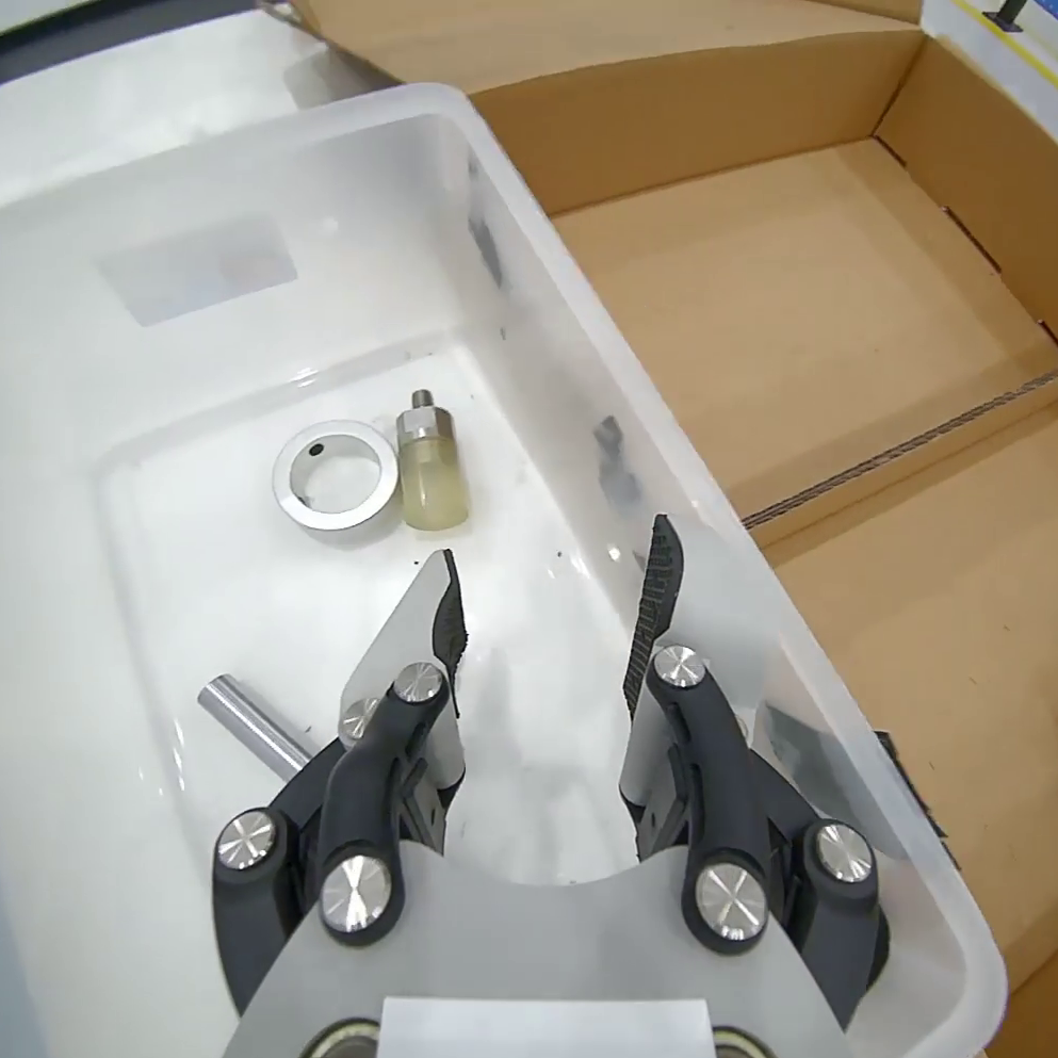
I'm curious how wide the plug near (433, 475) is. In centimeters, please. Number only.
2.2
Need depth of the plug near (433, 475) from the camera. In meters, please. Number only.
0.202
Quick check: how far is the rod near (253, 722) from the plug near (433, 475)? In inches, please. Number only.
4.2
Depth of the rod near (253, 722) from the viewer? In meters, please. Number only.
0.179
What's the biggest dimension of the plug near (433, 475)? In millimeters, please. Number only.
60
